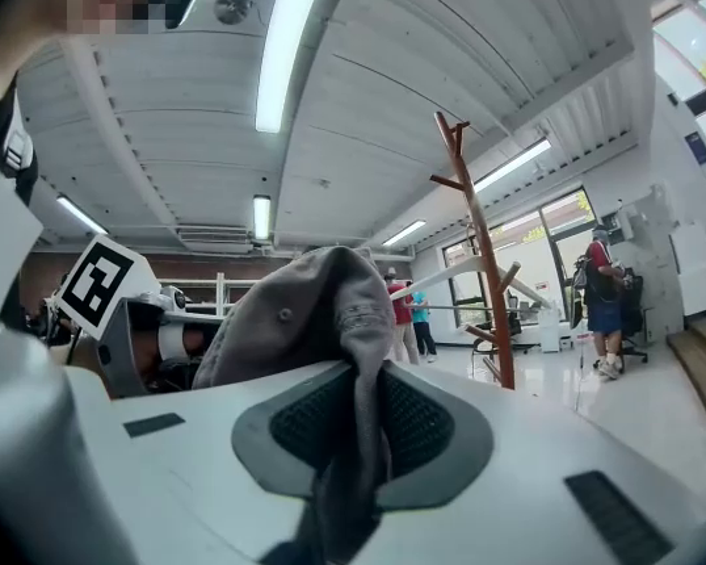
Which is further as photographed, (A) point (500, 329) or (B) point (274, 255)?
(B) point (274, 255)

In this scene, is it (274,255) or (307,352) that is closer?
(307,352)

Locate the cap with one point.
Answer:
(307, 312)

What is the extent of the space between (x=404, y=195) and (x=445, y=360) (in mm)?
2871

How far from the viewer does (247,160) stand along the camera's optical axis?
184.0 cm

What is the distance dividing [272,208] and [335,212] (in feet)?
3.280

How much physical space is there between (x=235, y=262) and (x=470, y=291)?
4994 millimetres

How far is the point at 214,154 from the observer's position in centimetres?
165.3

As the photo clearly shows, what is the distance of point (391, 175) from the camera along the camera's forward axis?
7.530ft

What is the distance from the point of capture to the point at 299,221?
3.325 meters

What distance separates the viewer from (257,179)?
2.162 meters

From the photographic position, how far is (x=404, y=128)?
1561mm

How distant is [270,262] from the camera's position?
4.107 m

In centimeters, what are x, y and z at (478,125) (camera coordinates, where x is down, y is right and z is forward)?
(-158.8, 125.6, 141.9)

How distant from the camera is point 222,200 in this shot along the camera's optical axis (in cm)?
245.5

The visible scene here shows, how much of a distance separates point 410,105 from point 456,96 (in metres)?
0.425

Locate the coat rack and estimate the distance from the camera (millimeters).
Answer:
[487, 248], 387 millimeters

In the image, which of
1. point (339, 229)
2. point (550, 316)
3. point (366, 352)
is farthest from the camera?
point (339, 229)

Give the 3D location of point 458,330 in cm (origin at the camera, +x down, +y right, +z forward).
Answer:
(108.7, 228.3, 395.1)
